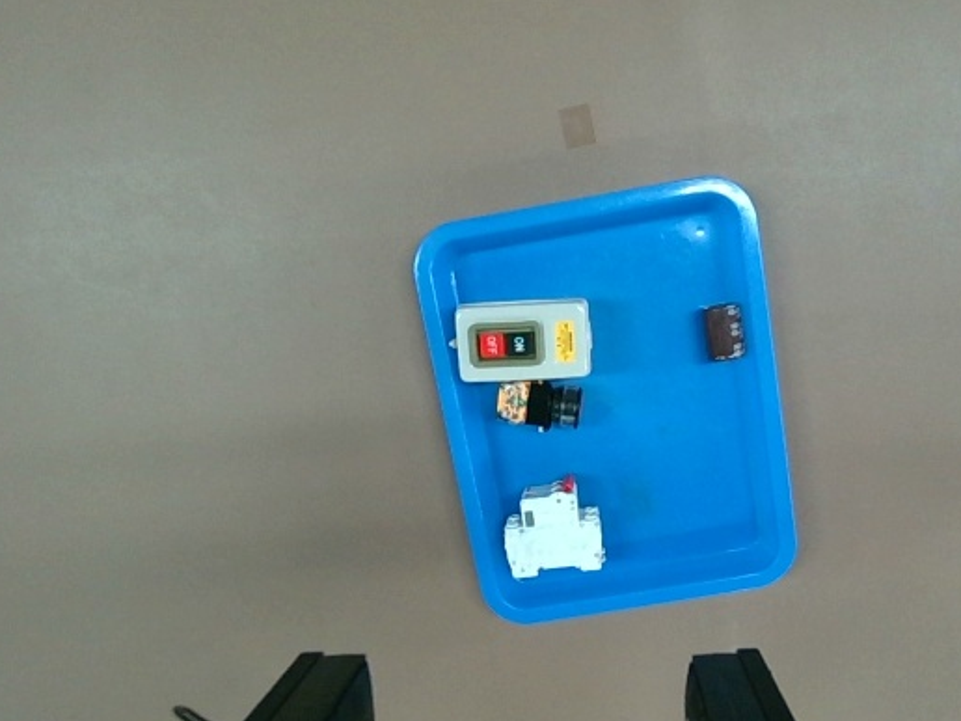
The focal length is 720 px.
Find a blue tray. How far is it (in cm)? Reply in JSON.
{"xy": [675, 451], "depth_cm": 60.6}
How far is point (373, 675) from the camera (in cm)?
65.0
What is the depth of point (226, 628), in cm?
64.4
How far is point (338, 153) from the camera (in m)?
0.561
